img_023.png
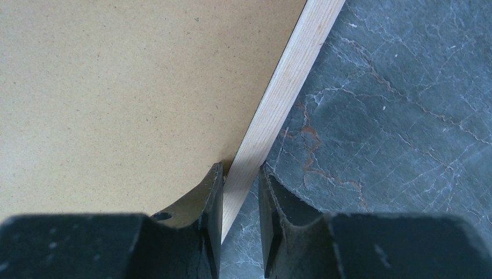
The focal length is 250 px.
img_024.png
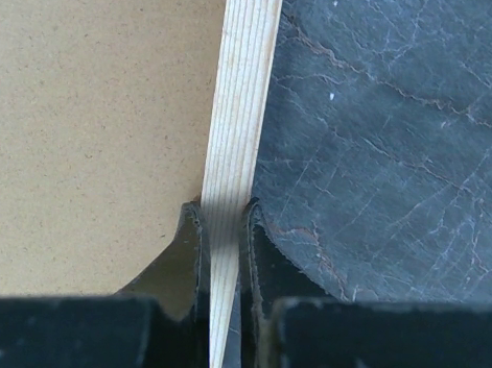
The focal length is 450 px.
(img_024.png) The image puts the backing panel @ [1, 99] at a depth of 5.8 in.
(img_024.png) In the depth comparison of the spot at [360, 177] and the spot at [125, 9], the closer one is the spot at [125, 9].
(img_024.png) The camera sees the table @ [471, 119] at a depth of 6.0 in.
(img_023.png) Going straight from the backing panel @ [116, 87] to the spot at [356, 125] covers 5.6 in.
